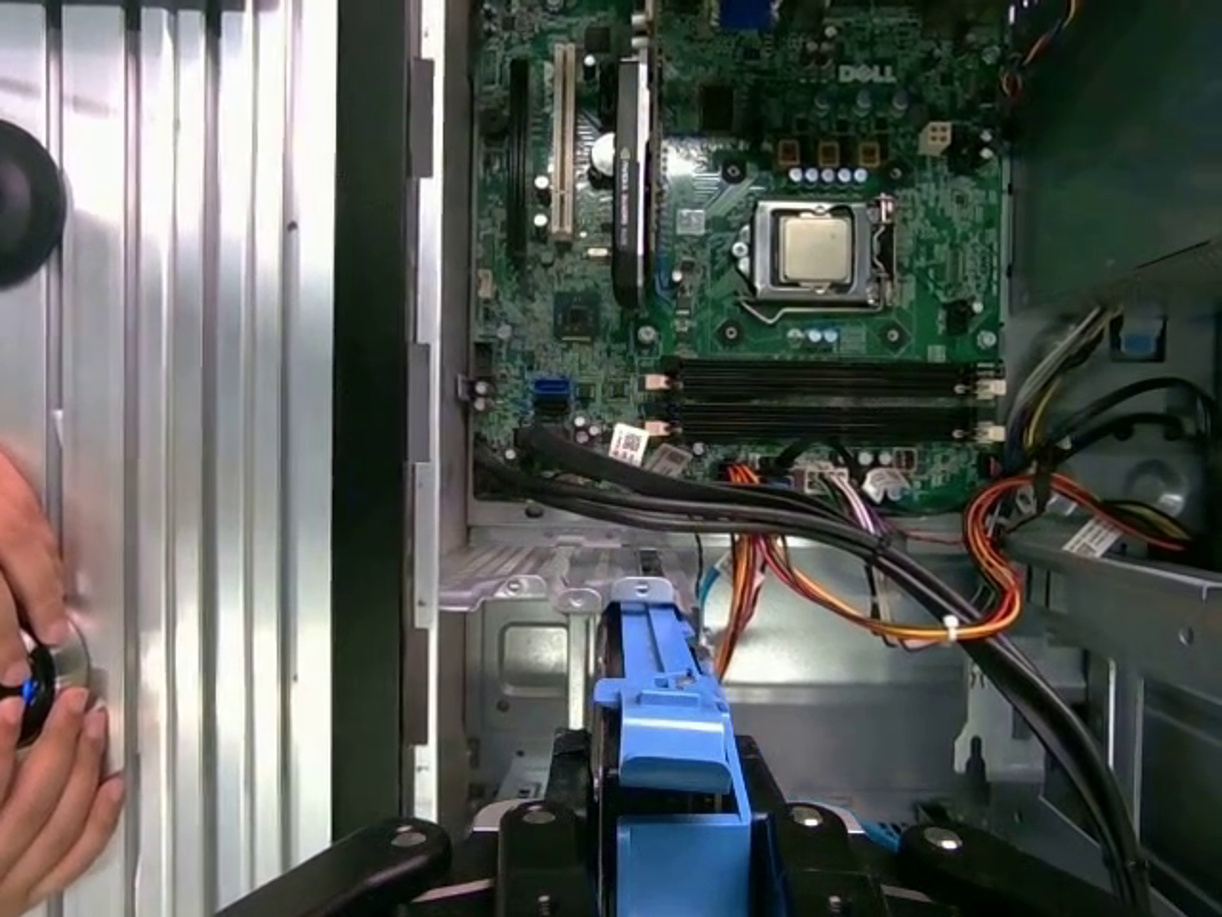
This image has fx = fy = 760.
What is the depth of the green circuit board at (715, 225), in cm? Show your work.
Actual size ≈ 24.2 cm
Edge pixels: (476, 225), (1001, 225)
Size in the image = 1001 - 476 = 525 px
Distance from the camera = focal length · actual size / size in the image = 760 · 24.2 / 525 = 35.0 cm
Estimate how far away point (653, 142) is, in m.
0.29
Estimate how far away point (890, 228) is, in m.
0.34
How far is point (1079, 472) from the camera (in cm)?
35.4
